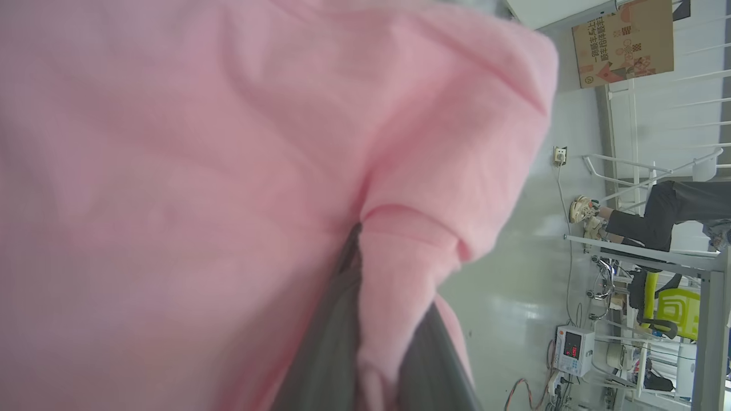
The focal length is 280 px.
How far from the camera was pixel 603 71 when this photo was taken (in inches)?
64.89
